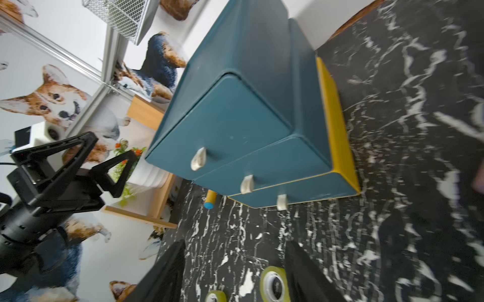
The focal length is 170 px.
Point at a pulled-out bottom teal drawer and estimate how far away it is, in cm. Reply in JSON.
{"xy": [328, 186], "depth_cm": 20.8}
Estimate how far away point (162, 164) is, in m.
0.227
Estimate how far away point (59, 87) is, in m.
0.615
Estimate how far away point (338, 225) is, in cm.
22.3
